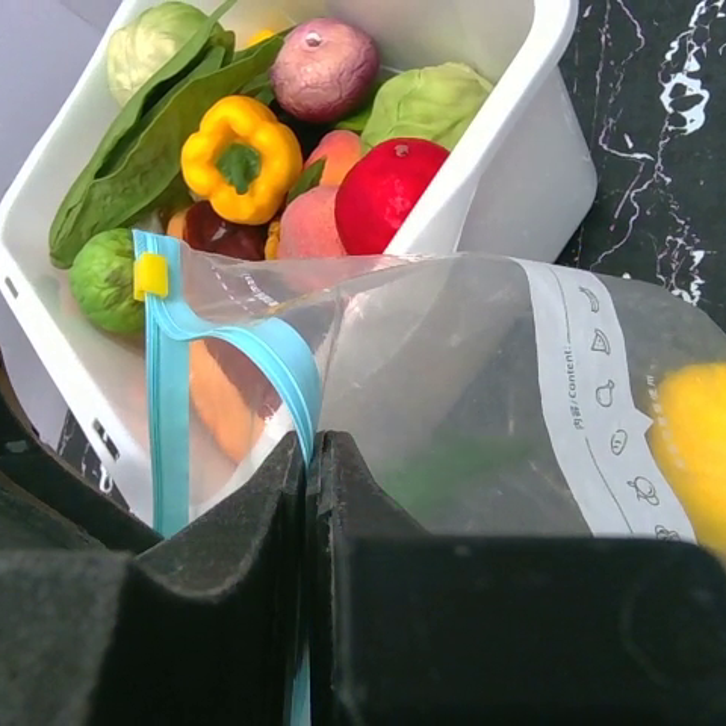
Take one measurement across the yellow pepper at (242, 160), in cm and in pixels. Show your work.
True size ≈ 6.7 cm
Endpoints: (210, 205), (274, 117)
Size in pixels = √((274 − 210)² + (205 − 117)²) = 109 px
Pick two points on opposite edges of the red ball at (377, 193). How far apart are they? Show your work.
True size ≈ 6.0 cm
Endpoints: (343, 244), (414, 139)
Size in pixels = √((414 − 343)² + (244 − 139)²) = 127 px
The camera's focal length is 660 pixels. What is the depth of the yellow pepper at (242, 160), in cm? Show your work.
Depth = focal length × true size ÷ size in pixels = 660 × 6.7 ÷ 109 = 40.6 cm
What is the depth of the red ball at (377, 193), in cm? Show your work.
Depth = focal length × true size ÷ size in pixels = 660 × 6.0 ÷ 127 = 31.2 cm
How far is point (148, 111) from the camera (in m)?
0.443
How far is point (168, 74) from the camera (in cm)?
42.3
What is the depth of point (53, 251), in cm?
52.0
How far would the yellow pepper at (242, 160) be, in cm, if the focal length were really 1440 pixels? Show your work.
Depth = focal length × true size ÷ size in pixels = 1440 × 6.7 ÷ 109 = 88.5 cm
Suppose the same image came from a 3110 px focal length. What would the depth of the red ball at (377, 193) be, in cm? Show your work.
Depth = focal length × true size ÷ size in pixels = 3110 × 6.0 ÷ 127 = 146.9 cm
